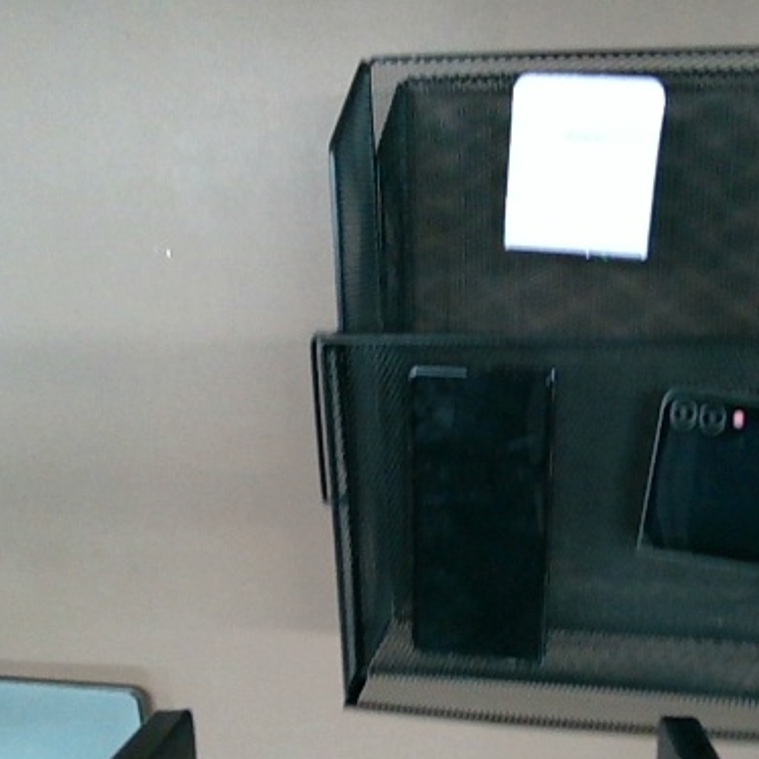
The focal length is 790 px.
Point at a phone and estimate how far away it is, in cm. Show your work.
Position in the image: (484, 421)
Edge pixels: (412, 511), (547, 514)
Span in the image = sqrt((547 - 412)**2 + (514 - 511)**2) = 135 px
Actual span ~ 7.1 cm
Distance from the camera = focal length * actual span / span in the image = 790 * 7.1 / 135 = 41.5 cm
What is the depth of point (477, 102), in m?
0.47
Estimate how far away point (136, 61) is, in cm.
49.1
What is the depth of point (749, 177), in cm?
45.9
